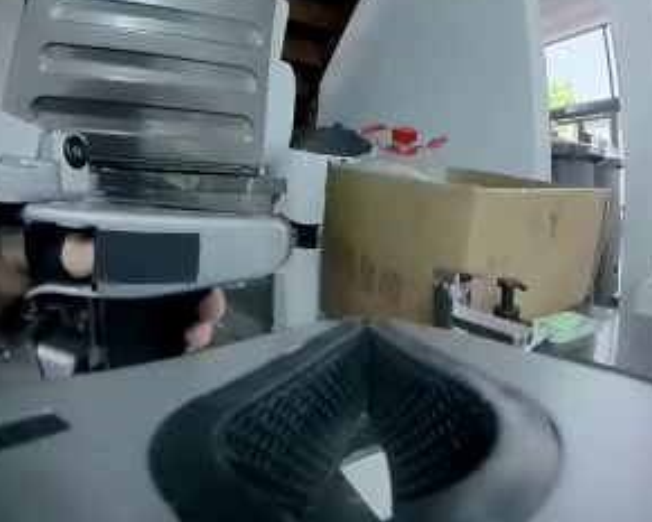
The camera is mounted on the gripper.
Q: distance between the cardboard box seen at [455, 238] and pixel [95, 160]? Give it in millimetres. No need to be exact. Answer in JSON.
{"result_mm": 610}
how far away is the cardboard box seen at [455, 238] from the camera in this shot
Give it in millimetres. No need to be exact. Answer in JSON.
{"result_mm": 523}
Depth reading at pixel [294, 189]? Give it in millimetres. No need to be exact. Answer in JSON.
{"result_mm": 1278}
camera to pixel [359, 231] distance pls
Give it in millimetres. No need to be exact. Answer in JSON.
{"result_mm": 779}
Can you tell me which is farther away, pixel [617, 225] or pixel [592, 52]? Answer in JSON.
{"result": "pixel [592, 52]"}
